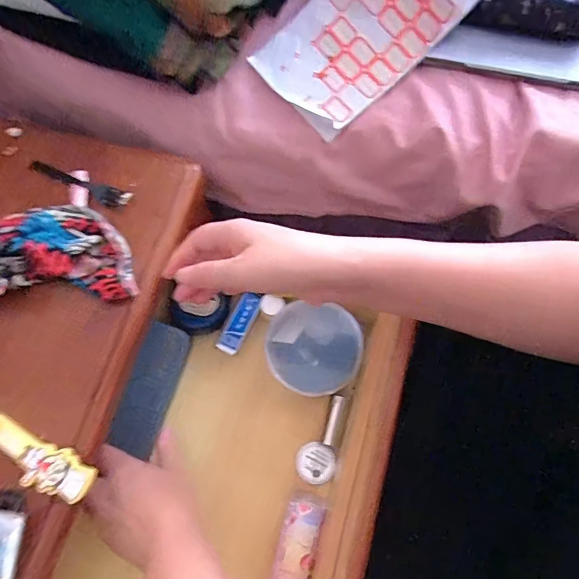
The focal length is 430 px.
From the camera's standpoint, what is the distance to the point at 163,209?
0.382 m

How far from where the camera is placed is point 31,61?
16.79 inches

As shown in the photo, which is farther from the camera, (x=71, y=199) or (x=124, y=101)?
(x=124, y=101)

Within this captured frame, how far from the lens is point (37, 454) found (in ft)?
1.023

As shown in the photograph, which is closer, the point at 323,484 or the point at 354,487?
the point at 354,487

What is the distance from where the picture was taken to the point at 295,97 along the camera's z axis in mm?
432

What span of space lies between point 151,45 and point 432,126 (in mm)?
271

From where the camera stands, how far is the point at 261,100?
43.3 cm

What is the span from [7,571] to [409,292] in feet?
1.063

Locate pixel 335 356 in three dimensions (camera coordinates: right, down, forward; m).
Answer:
(0.049, 0.072, 0.463)

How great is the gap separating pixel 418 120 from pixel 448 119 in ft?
0.095

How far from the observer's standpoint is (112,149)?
0.397 meters

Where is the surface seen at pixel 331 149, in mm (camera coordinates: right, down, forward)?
(42, -143, 438)

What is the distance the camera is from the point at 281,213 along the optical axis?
0.516 metres

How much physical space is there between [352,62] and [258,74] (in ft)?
0.311

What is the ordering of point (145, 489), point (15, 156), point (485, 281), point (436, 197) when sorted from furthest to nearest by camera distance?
point (436, 197), point (15, 156), point (145, 489), point (485, 281)

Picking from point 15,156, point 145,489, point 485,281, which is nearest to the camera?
point 485,281

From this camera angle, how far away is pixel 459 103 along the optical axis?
1.396 feet

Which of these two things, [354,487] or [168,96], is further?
[168,96]

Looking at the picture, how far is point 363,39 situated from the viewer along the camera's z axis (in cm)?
43.0

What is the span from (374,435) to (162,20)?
1.342ft

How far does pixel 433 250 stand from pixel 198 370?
0.283 meters

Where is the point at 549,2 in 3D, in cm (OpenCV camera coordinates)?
(25.0, -27.5, 41.4)
